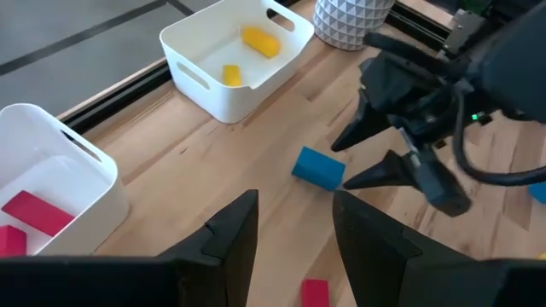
### With x increasing to the right across the image, is the x-coordinate of the red block near (26, 207) greater than that of the small blue block near (317, 169)?
[1] yes
[2] no
[2] no

### If the arm is centered on the red block near (26, 207) and needs to be centered on the small blue block near (317, 169), does it move left or right in the camera view?
[1] left
[2] right
[2] right

